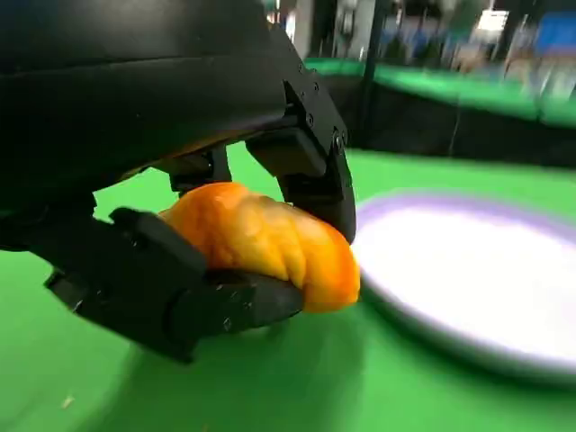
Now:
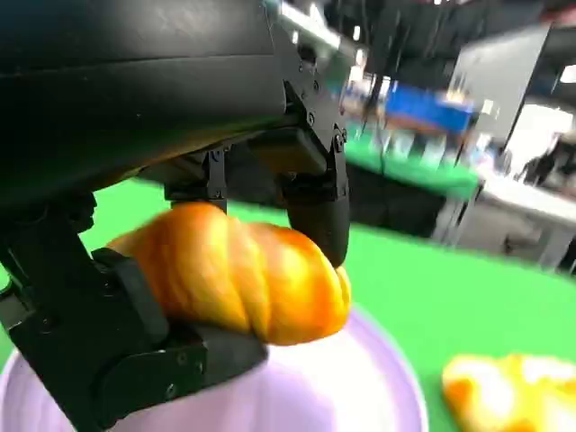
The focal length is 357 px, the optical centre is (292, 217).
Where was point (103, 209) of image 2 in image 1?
hidden
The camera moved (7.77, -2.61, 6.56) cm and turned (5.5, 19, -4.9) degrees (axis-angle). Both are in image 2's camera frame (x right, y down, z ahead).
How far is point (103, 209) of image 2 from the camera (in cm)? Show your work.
In image 1: hidden, so can't triangulate
Depth ≈ 40.2 cm
